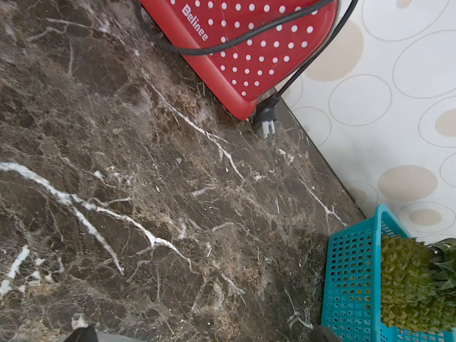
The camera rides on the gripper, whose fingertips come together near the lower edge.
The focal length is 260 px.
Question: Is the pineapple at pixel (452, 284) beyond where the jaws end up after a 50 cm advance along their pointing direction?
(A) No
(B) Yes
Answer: A

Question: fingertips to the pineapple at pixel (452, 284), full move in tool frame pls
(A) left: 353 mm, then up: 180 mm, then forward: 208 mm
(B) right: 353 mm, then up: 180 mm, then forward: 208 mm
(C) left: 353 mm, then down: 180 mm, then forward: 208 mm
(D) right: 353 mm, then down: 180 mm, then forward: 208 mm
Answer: D

